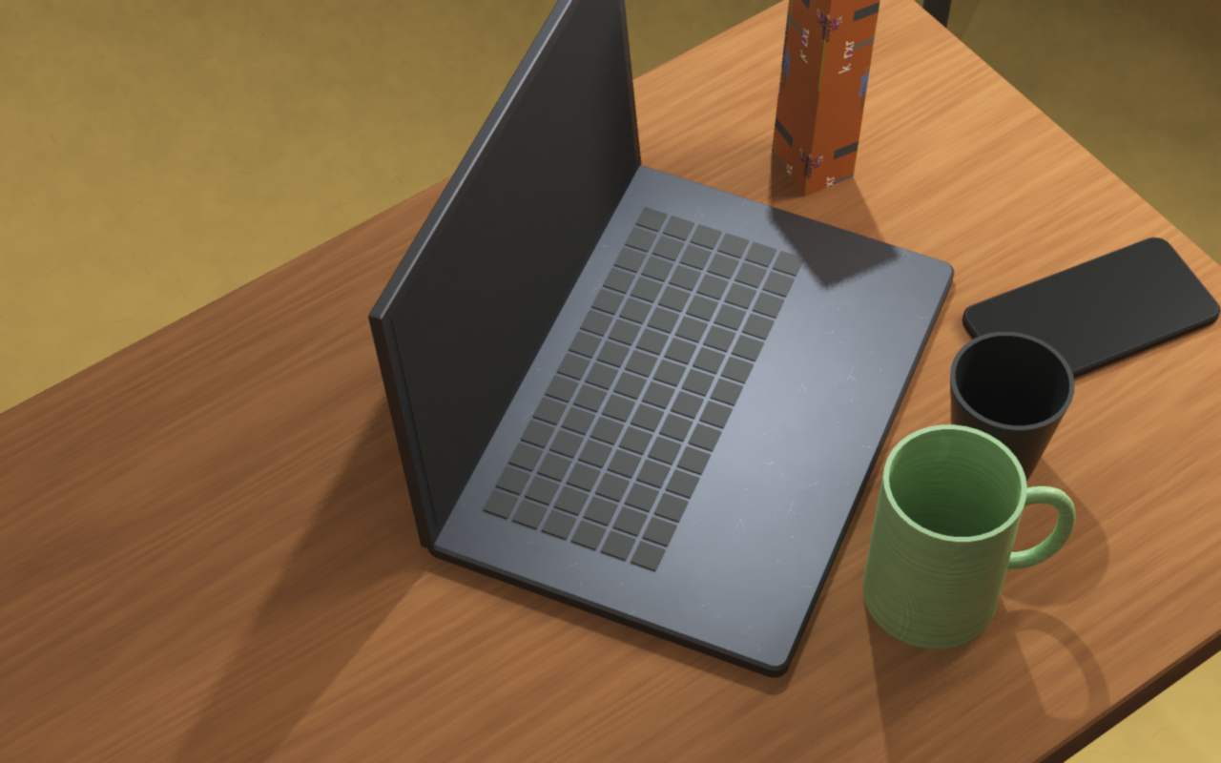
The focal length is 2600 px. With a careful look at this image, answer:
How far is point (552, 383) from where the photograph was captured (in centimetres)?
161.5

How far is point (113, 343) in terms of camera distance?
8.227 feet

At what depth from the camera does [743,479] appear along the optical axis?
1576mm

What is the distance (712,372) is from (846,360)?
0.086 metres

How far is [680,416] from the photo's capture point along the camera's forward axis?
63.13 inches

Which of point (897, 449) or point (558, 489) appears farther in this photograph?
point (558, 489)

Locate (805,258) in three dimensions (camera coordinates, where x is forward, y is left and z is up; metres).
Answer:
(1.684, -0.126, 0.079)

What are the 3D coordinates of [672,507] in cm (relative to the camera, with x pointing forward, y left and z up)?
(156.0, -3.7, -7.6)

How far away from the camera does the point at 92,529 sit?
1554 mm

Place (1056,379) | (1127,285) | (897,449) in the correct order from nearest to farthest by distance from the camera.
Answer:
(897,449) → (1056,379) → (1127,285)

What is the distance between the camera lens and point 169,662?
149.9 cm

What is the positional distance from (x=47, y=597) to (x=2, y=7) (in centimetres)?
140.2

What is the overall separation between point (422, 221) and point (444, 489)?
0.810ft

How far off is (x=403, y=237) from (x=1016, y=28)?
1.278 metres

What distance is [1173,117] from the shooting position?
273.3 cm

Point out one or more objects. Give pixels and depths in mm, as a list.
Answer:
- cup (1011,392): 1596 mm
- phone (1104,306): 1672 mm

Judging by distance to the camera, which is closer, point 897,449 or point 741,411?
point 897,449

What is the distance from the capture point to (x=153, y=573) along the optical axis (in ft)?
5.040
